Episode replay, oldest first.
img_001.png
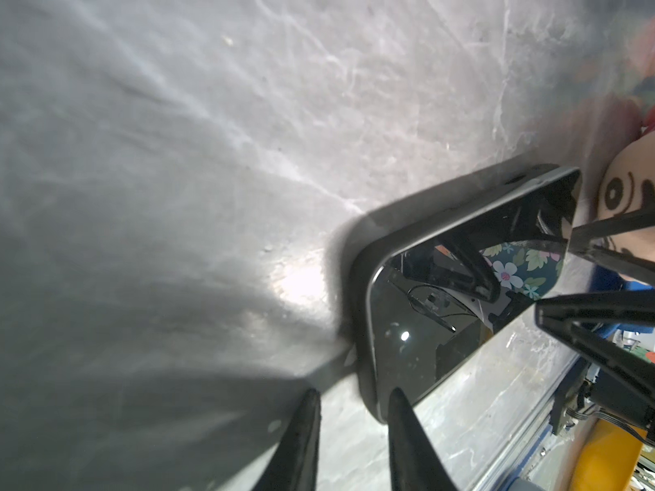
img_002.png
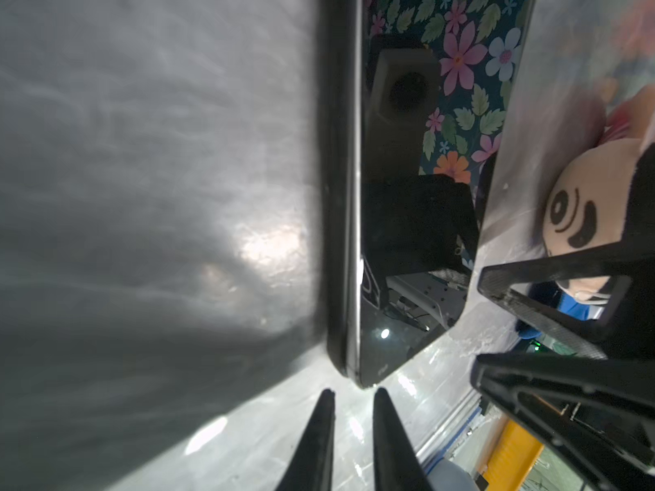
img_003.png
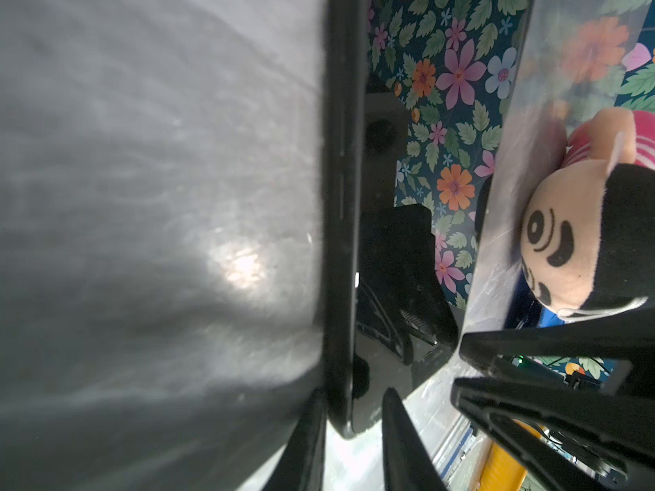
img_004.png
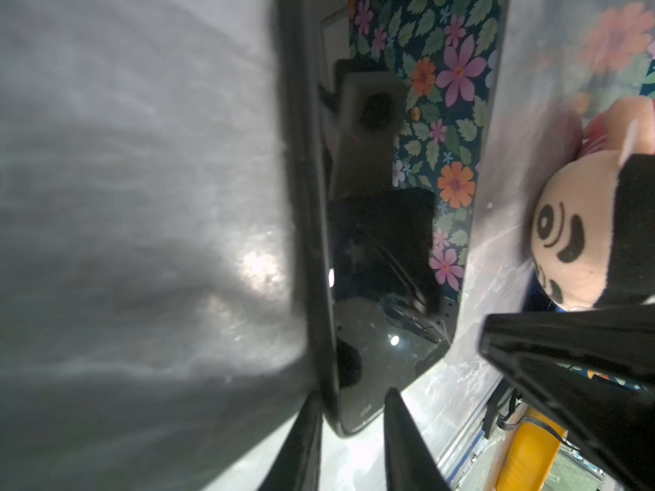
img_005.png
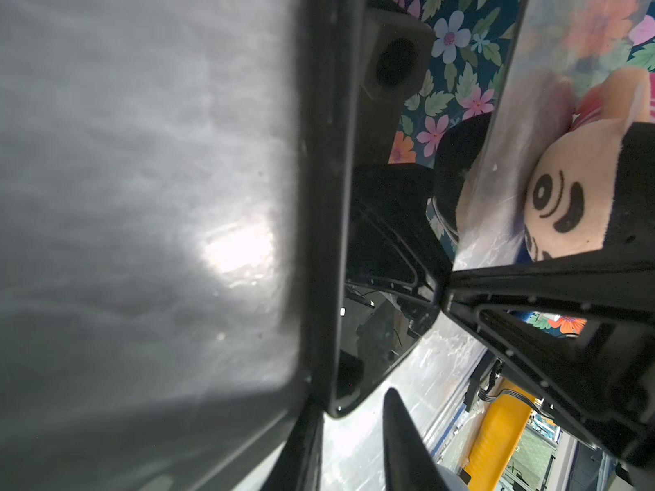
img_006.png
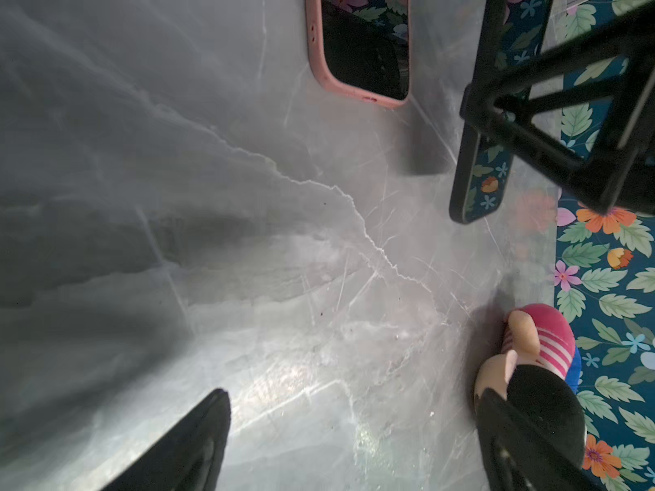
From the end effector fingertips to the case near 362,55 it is 0.16 meters.
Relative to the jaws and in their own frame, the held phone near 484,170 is 0.09 meters right, 0.05 meters up and 0.13 meters forward.
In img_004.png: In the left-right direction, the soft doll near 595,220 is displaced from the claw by 0.14 meters right.
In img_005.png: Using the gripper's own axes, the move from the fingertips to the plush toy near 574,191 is 0.14 meters right, 0.04 meters up and 0.10 meters forward.
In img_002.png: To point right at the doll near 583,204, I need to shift 0.15 meters right and 0.03 meters up.
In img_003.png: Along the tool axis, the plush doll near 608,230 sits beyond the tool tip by 0.09 meters.
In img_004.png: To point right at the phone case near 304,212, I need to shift 0.01 meters left and 0.06 meters up.
